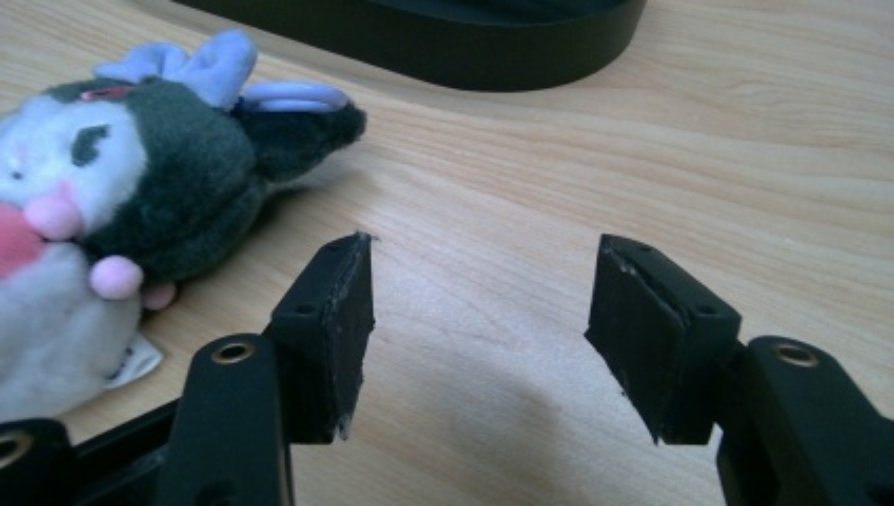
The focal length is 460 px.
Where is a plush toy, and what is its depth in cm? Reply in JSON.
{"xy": [165, 148], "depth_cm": 11.0}
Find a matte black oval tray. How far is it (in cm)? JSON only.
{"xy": [488, 45], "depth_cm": 17.4}
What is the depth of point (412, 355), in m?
0.129
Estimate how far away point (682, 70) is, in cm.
20.4
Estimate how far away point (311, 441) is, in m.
0.077
